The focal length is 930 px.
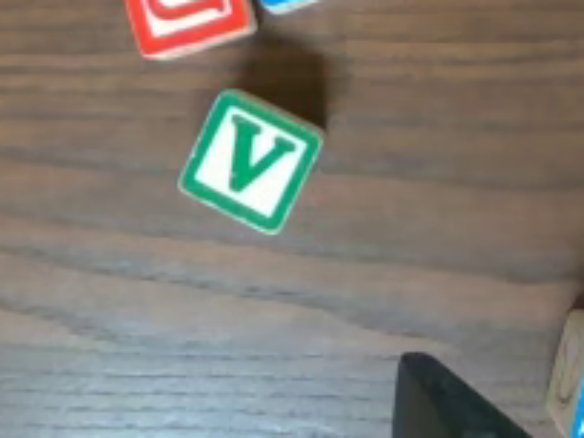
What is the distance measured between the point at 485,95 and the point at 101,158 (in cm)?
11.3

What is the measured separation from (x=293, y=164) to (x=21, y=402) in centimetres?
12.1

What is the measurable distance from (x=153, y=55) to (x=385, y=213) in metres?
0.08

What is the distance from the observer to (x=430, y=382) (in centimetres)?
9.0

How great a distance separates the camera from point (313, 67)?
27.3 centimetres

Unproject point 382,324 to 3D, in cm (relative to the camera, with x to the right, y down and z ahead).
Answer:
(2.4, 3.0, 28.3)

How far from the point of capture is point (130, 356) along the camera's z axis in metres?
0.29

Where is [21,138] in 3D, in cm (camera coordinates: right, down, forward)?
(-8.4, -2.5, 28.0)

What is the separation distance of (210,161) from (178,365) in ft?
0.24

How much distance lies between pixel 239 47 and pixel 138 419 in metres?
0.12

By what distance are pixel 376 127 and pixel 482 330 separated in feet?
0.21

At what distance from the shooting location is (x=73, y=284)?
0.940 feet

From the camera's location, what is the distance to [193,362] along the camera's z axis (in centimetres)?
28.8

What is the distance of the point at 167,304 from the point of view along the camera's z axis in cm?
28.6

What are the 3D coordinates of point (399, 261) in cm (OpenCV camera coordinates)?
(2.9, 1.2, 28.0)

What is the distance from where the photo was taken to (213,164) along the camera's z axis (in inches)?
9.77

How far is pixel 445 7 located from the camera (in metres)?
0.27

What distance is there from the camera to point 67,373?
291 millimetres
